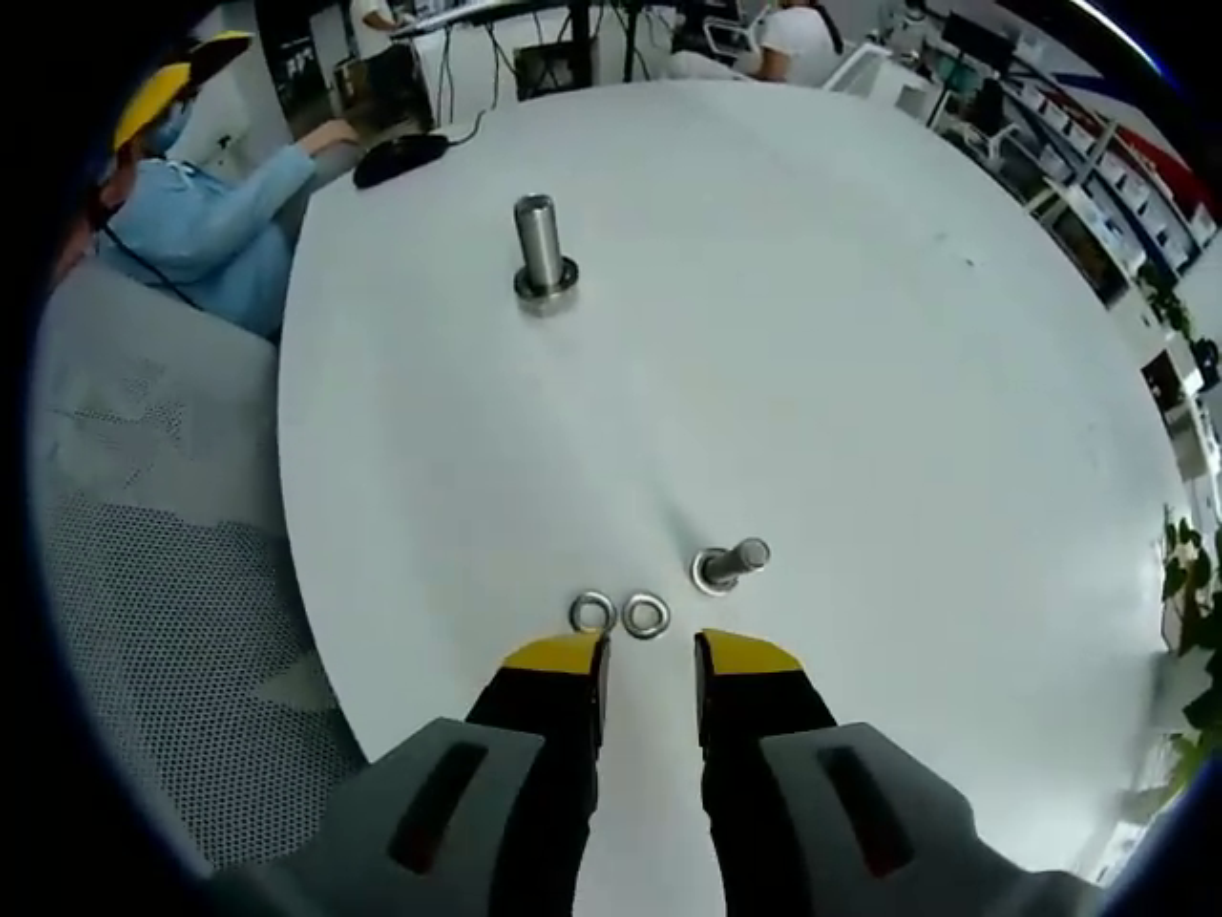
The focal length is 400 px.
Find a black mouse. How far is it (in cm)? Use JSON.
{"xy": [401, 153], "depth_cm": 27.6}
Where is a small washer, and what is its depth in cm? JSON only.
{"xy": [642, 600], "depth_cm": 15.8}
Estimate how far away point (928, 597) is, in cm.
15.9
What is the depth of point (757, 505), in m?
0.175
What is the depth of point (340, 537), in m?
0.160
